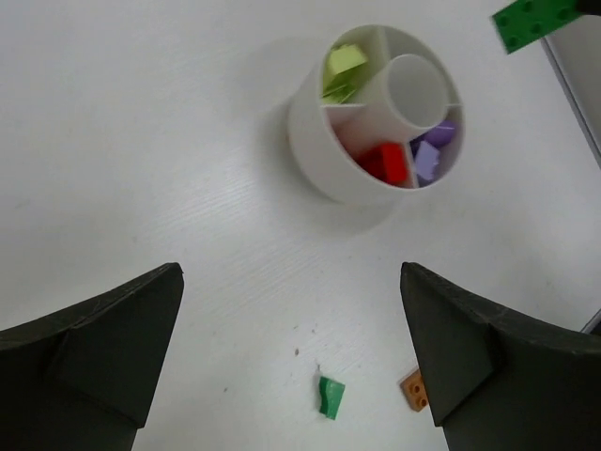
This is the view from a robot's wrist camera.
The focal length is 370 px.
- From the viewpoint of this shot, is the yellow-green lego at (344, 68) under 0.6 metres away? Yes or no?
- Yes.
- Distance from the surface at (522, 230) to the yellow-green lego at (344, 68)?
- ~0.341 metres.
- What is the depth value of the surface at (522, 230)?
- ~0.482 metres.
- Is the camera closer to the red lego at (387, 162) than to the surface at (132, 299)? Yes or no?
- No.
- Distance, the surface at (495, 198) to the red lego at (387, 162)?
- ~0.250 metres.
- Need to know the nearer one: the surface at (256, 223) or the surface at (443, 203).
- The surface at (256, 223).
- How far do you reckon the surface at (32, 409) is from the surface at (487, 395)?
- ~0.093 metres.
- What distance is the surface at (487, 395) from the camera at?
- ~0.080 metres.
